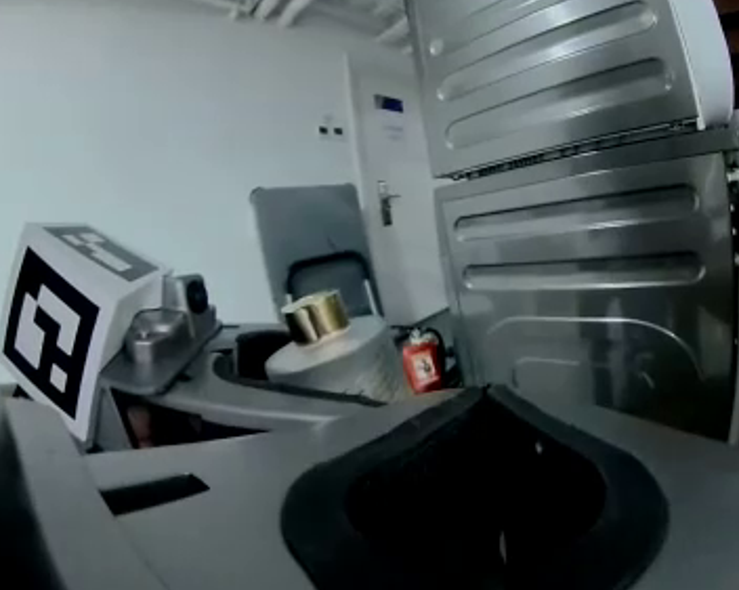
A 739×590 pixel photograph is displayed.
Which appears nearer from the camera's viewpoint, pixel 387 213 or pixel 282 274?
pixel 282 274

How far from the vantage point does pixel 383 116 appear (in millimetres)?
2184

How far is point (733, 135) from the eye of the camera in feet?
0.563

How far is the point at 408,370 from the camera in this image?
3.284 ft

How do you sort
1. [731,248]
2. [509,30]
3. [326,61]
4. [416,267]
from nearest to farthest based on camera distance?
[731,248] < [509,30] < [326,61] < [416,267]

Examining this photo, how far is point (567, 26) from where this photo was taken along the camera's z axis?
11.15 inches

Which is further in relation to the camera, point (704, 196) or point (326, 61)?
point (326, 61)

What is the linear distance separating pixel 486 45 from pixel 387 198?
189.1 centimetres

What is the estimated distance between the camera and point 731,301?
0.762 feet

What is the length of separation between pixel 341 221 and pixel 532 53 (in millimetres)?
1568

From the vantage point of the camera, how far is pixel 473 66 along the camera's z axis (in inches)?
16.68

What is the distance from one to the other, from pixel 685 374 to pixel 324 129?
2.162 metres

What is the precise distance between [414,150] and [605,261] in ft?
7.566

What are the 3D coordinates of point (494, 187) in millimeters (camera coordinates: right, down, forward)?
(198, -174, 466)

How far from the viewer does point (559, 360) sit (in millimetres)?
464

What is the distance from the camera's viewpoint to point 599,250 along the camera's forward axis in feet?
1.183

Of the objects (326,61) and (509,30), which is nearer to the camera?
(509,30)

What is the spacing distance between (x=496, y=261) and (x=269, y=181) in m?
1.606

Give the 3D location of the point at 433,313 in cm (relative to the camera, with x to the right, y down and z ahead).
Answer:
(50.7, 16.1, 256.8)

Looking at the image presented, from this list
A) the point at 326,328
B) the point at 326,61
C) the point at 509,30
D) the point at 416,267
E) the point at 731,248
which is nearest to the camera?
the point at 326,328

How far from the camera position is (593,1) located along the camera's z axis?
24.0 cm

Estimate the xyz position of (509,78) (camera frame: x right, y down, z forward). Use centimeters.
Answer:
(19.8, -33.6, 38.3)

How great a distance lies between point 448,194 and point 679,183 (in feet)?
1.265
